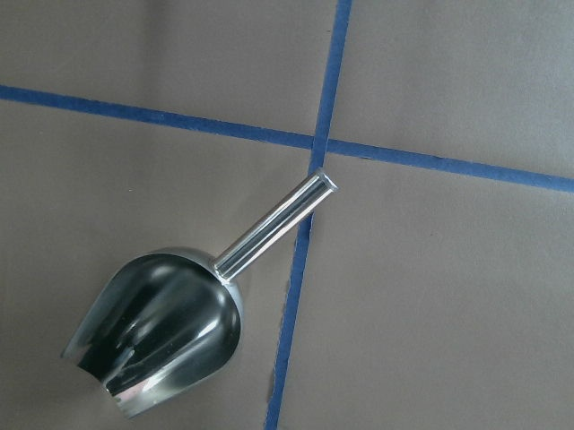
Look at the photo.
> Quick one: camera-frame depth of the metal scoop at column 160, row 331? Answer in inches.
11.6 inches from the camera.
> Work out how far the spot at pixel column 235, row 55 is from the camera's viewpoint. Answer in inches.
The camera is 11.7 inches from the spot at pixel column 235, row 55.
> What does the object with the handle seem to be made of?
It seems to be made of shiny metal.
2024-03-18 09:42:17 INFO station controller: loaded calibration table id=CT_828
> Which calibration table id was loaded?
CT_828
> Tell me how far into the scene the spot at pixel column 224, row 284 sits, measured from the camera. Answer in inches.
Somewhere near 10.6 inches.
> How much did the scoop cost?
Can't tell from the photo.
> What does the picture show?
A silver scoop with a straight handle lies on a grey tiled surface crossed by blue lines.
